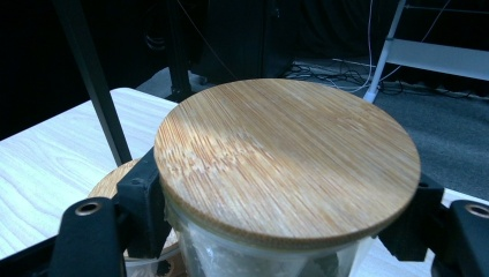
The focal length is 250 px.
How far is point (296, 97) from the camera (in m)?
0.09
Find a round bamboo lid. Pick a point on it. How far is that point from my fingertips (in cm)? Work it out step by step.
Where the fingertips would meet: pixel (263, 152), depth ≈ 11.2 cm
Round bamboo lid: pixel (288, 161), depth ≈ 6.6 cm
Forward = object depth - fingertip depth = 6.6 - 11.2 = -4.6 cm
Right of the fingertips ≈ 0.3 cm
Down from the fingertips ≈ -0.1 cm
Straight-line distance = sqrt(forward^2 + right^2 + down^2) = sqrt((-4.6)^2 + 0.3^2 + (-0.1)^2) = 4.6 cm
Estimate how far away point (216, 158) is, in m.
0.07
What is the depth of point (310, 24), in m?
1.88
